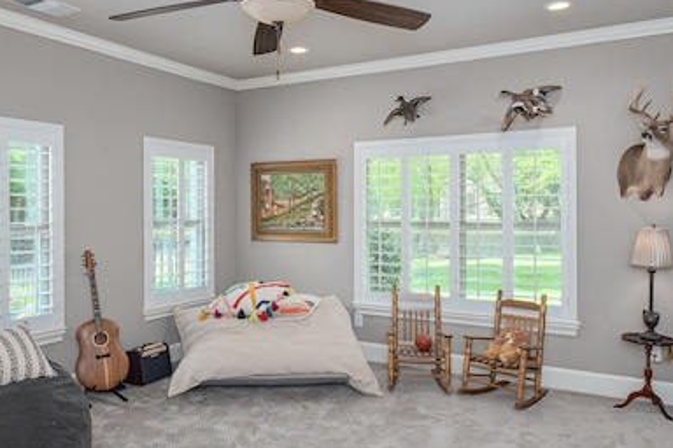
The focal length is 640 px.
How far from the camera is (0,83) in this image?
13.4ft

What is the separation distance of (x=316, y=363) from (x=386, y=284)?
1.41 meters

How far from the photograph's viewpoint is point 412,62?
217 inches

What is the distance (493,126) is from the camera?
525 cm

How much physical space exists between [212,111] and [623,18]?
3498mm

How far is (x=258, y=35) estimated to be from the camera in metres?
3.29

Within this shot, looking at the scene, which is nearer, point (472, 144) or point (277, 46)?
point (277, 46)

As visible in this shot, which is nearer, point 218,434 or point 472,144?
point 218,434

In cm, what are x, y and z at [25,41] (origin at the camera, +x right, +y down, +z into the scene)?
(-215, -127, 424)

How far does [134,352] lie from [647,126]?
13.5 feet

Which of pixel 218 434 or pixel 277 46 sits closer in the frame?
pixel 277 46

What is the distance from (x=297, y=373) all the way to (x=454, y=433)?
1.17 meters

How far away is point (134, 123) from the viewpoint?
5153 mm

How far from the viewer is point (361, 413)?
4.32 m

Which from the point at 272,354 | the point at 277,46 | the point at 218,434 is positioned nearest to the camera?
the point at 277,46

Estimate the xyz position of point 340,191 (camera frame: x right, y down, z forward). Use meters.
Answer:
(0.03, -0.30, 5.91)

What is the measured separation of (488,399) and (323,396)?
3.96 feet

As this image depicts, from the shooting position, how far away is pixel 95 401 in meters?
4.39

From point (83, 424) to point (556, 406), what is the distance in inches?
128

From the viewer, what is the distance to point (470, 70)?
210 inches

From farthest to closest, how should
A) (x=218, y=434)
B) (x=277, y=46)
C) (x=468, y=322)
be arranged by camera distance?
1. (x=468, y=322)
2. (x=218, y=434)
3. (x=277, y=46)

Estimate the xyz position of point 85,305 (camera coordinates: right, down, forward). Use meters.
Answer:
(-1.93, 0.63, 4.71)

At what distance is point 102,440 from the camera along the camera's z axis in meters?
3.68
